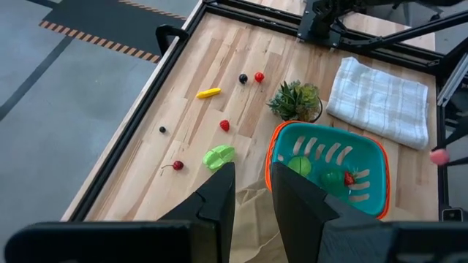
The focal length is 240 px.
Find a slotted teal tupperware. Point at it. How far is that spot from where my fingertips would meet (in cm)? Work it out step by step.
Where the fingertips would meet: at (257, 174), depth ≈ 11.0 cm
Slotted teal tupperware: at (364, 161), depth ≈ 51.8 cm
Forward = object depth - fingertip depth = 51.8 - 11.0 = 40.8 cm
Right of the fingertips ≈ 27.4 cm
Down from the fingertips ≈ 4.3 cm
Total distance = √(forward² + right² + down²) = √(40.8² + 27.4² + 4.3²) = 49.3 cm
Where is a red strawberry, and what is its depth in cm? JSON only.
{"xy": [224, 123], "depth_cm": 58.5}
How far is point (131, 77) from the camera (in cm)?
172.1
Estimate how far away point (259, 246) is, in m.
0.447
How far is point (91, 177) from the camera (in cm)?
51.6
